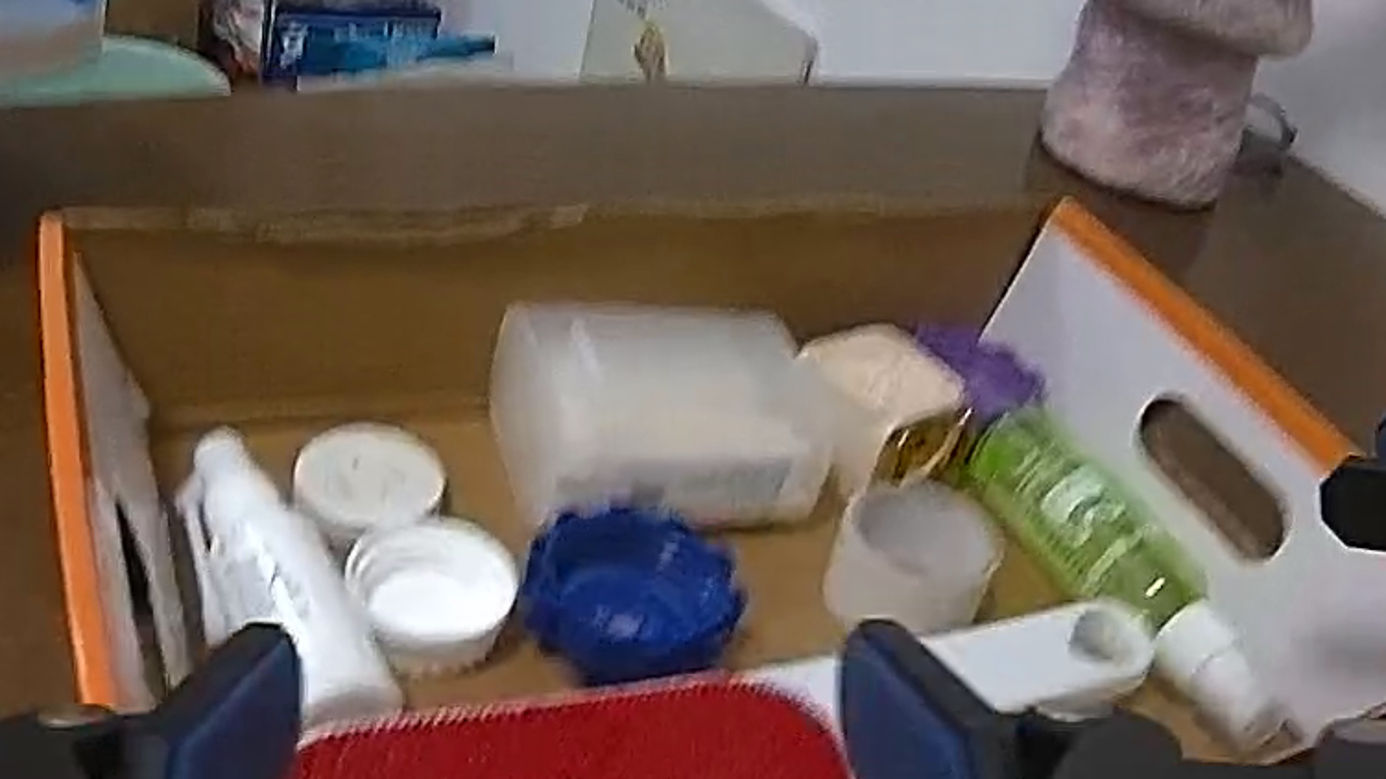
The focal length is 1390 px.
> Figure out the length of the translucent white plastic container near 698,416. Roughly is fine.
Approx. 4 inches
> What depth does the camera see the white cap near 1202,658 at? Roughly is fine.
Approx. 13 inches
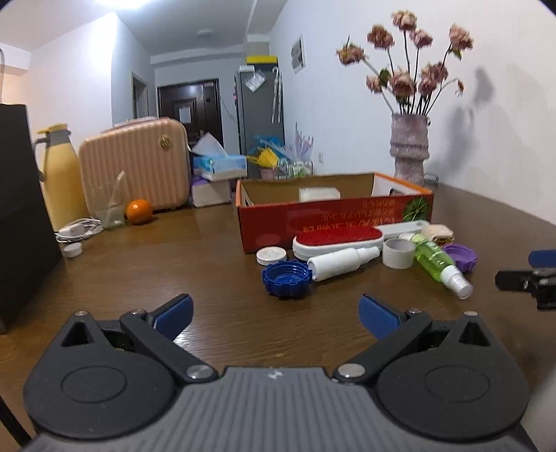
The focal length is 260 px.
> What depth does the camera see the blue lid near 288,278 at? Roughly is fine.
Approx. 11 inches
